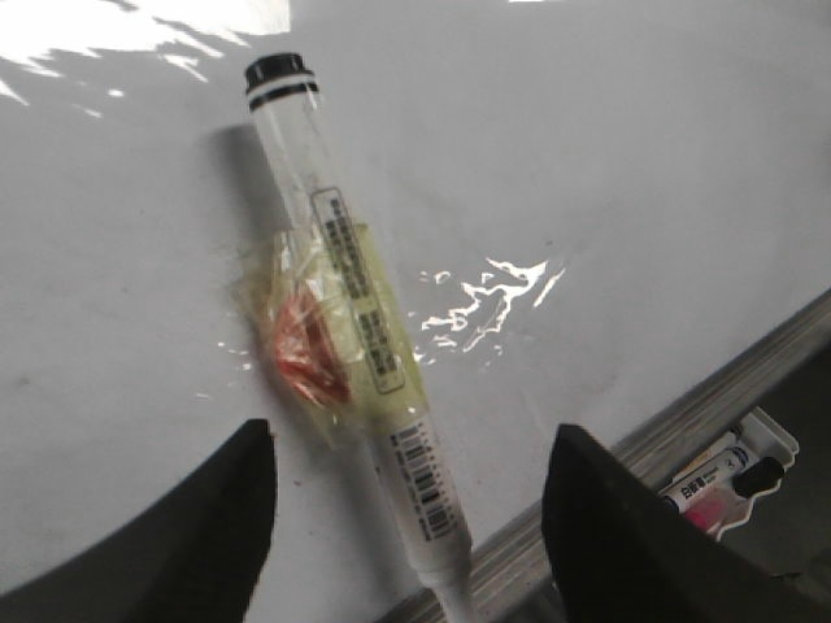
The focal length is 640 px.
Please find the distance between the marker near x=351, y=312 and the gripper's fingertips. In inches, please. Approx. 1.3 in
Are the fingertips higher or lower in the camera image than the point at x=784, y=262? Lower
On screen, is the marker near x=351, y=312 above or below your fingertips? Above
